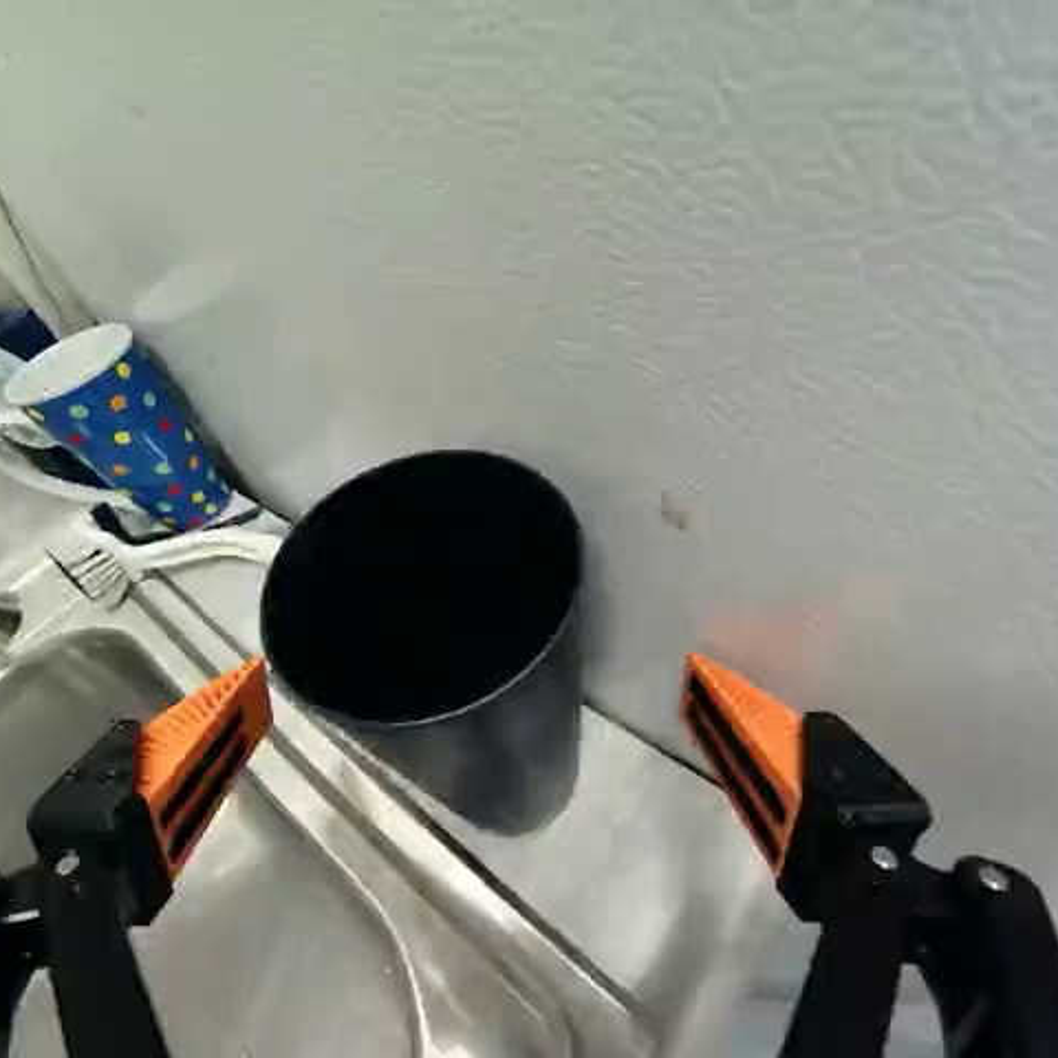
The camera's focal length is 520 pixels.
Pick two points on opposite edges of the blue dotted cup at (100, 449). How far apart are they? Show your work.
Physical span ≈ 12.8 cm
Opposite edges: (35, 487), (182, 403)
Apparent span = √((182 − 35)² + (487 − 403)²) = 169 px
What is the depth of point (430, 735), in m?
0.116
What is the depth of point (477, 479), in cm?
16.4
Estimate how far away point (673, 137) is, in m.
0.081
